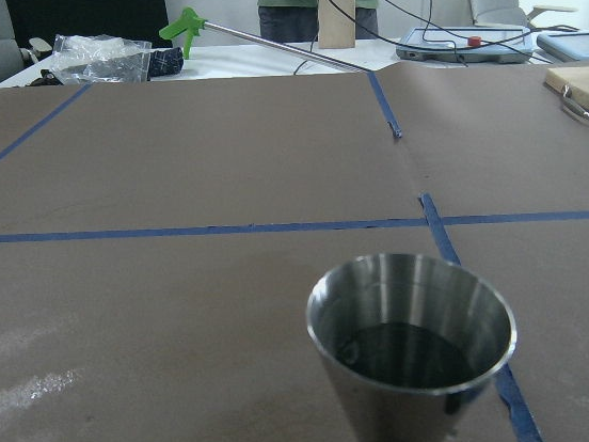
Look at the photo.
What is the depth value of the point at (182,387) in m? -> about 0.248 m
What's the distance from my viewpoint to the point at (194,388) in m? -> about 0.247 m
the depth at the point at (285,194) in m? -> about 0.410 m
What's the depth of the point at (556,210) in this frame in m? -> about 0.365 m
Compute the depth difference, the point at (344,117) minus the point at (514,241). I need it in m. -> about 0.219 m
